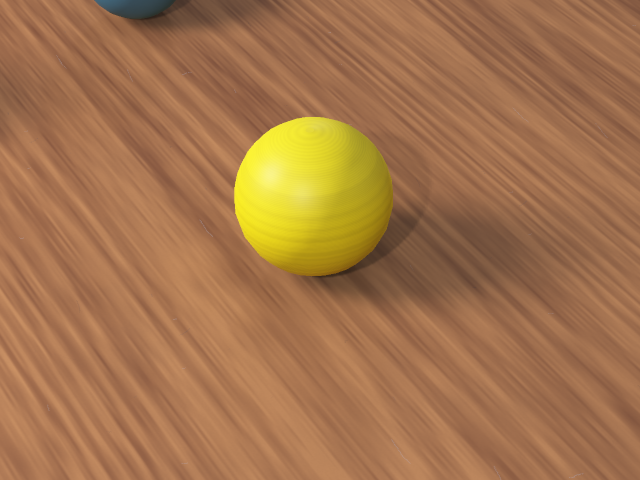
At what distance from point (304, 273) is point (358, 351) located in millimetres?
44

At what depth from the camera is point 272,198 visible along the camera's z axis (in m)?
0.736

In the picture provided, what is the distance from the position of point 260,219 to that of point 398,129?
143 millimetres

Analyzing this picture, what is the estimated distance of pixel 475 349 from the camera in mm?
734

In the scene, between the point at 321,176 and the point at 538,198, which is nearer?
the point at 321,176

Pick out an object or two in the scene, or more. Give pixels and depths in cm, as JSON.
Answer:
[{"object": "ball", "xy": [313, 196], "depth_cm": 73.2}]

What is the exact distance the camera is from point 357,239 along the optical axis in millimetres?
744

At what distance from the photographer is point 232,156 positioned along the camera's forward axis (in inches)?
33.52

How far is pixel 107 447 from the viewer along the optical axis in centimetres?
69.8

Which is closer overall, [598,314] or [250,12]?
[598,314]

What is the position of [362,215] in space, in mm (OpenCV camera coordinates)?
(17, -10, 740)

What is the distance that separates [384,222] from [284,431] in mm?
105

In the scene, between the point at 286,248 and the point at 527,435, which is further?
the point at 286,248

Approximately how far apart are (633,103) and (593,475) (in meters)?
0.254

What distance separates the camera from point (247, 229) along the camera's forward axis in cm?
75.2

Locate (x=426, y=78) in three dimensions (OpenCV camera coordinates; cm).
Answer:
(5.2, -7.9, 89.8)

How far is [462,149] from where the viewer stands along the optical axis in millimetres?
847

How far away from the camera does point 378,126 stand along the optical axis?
0.866m
